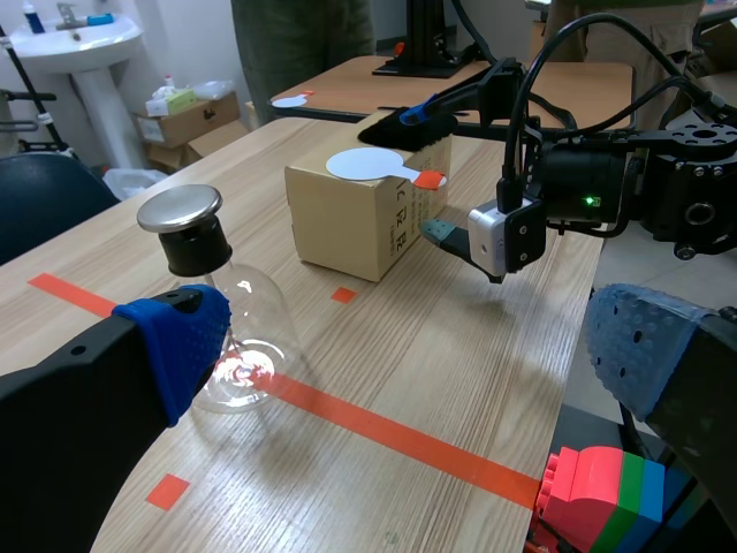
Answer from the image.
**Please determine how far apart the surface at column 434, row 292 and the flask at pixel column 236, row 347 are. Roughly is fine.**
around 20 centimeters

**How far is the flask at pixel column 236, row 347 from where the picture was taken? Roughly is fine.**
around 31 centimeters

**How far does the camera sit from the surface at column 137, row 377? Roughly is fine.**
around 8 centimeters

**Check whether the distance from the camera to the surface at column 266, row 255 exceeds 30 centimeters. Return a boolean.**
true

